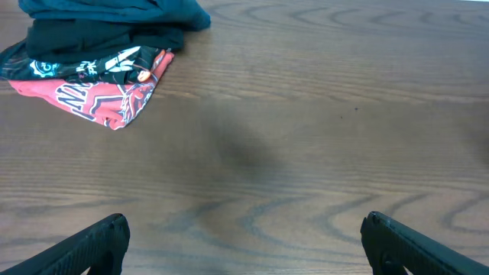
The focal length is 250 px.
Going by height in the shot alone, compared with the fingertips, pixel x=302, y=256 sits lower.
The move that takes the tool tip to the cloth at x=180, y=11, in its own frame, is 4.2 inches left, 3.2 inches up and 14.7 inches forward.
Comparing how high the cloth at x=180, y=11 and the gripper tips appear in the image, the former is higher.
